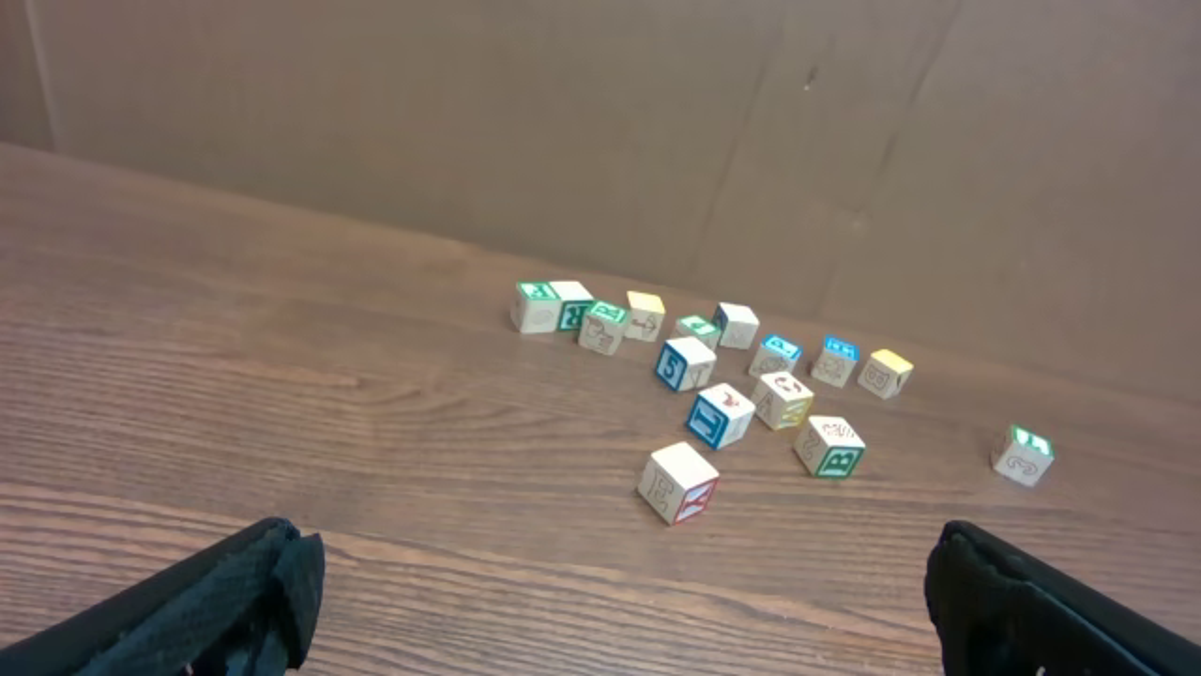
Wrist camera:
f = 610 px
Does the small cube near (x=678, y=485) measure narrower than 0.8 inches? Return JSON.
Answer:
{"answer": false}
Is the wooden cube near (x=685, y=363) too big across to fit between gripper fingers set to 2.9 inches? Return JSON.
Answer:
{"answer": false}
Up or down in the image: which way must the wooden cube near (x=685, y=363) move to reach the small cube near (x=678, y=485)? Return JSON.
Answer:
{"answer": "down"}
